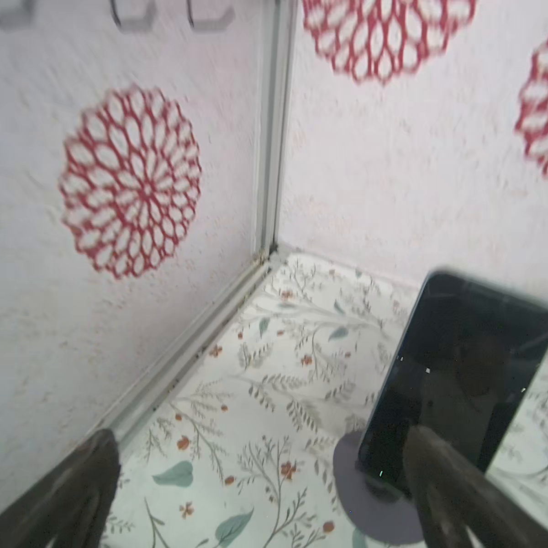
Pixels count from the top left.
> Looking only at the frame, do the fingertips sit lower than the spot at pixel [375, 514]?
No.
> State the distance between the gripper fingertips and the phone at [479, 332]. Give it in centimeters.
Looks like 15.9 cm.
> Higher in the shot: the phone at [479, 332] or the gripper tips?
In the shot, the phone at [479, 332] appears higher than the gripper tips.
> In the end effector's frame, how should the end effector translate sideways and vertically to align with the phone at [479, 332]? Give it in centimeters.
The gripper should go 13.1 cm right and 2.6 cm down.
